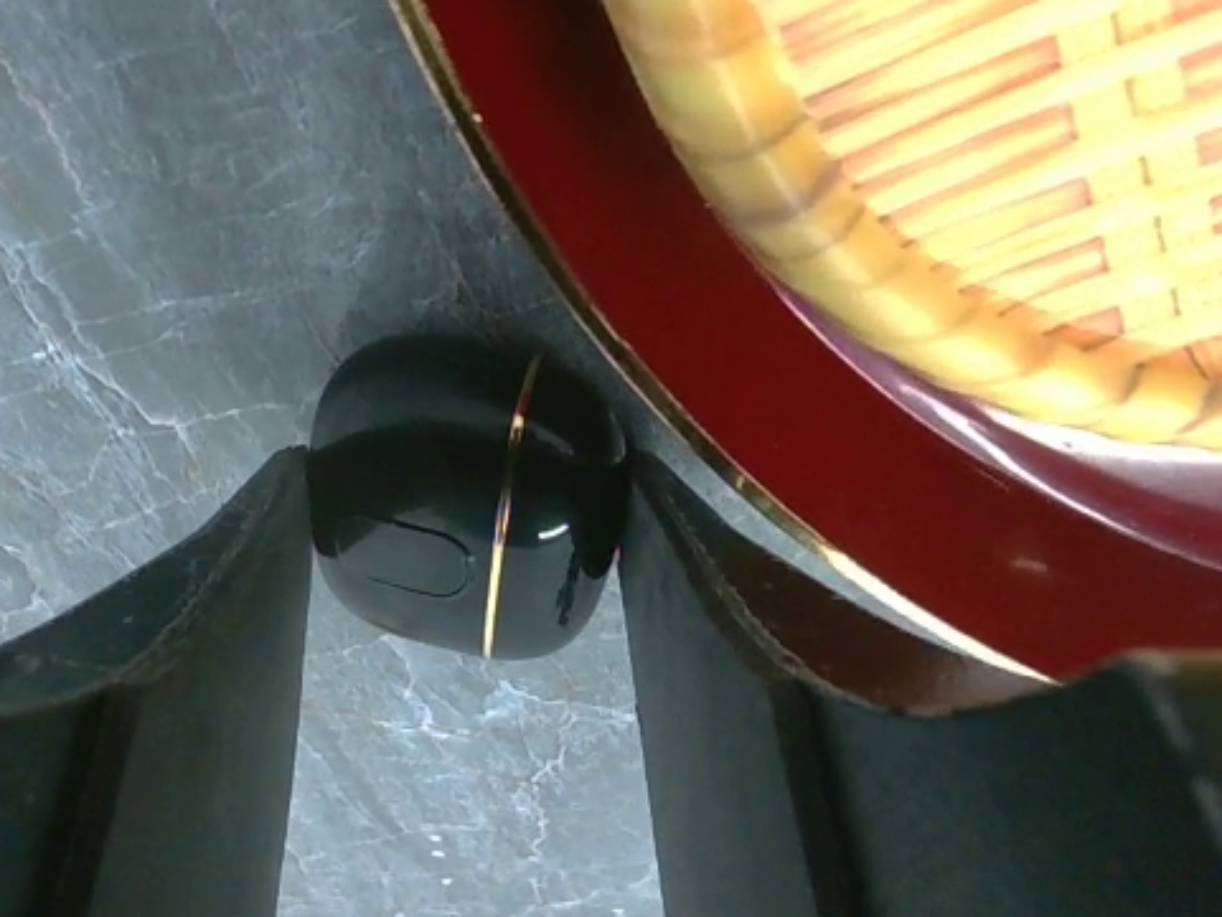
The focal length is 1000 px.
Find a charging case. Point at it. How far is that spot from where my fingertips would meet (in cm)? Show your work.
Where the fingertips would meet: at (472, 471), depth ~ 14.9 cm
Charging case: at (466, 494), depth ~ 13.1 cm
Ahead = object depth - fingertip depth = 13.1 - 14.9 = -1.8 cm
Right of the fingertips ~ -0.1 cm
Down from the fingertips ~ 0.1 cm
Straight-line distance = sqrt(ahead**2 + right**2 + down**2) = sqrt((-1.8)**2 + (-0.1)**2 + 0.1**2) = 1.8 cm
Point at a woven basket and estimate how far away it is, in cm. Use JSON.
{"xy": [999, 26], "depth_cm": 8.2}
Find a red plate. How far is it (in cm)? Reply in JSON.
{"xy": [694, 318], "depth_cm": 11.1}
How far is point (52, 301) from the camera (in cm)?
15.6
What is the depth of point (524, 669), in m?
0.19
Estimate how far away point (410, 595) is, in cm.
14.2
